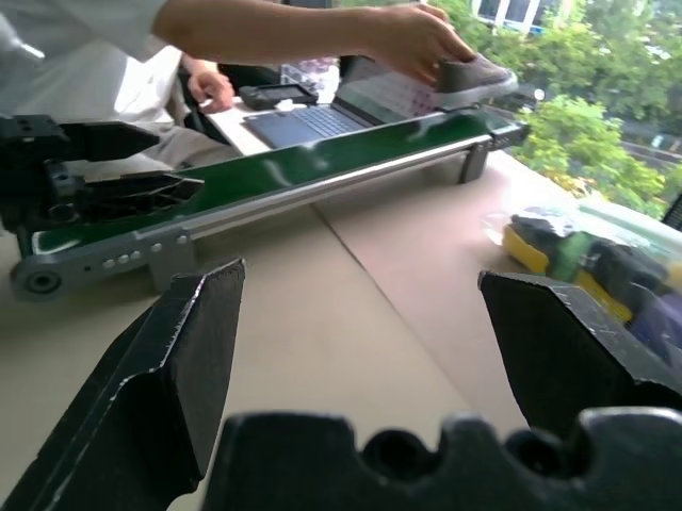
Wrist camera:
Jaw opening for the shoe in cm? 4.6 centimeters
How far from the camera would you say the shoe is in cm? 44.5 centimeters
